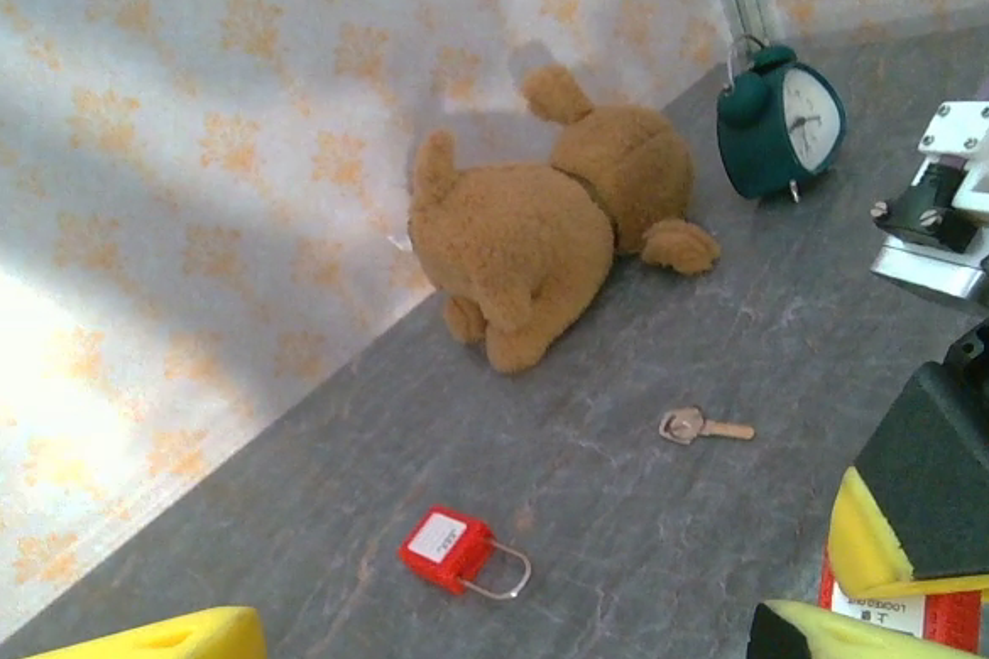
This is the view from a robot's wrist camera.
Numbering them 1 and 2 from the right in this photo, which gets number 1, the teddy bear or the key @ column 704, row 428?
The key.
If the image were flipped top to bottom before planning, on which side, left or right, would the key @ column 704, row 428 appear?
Right.
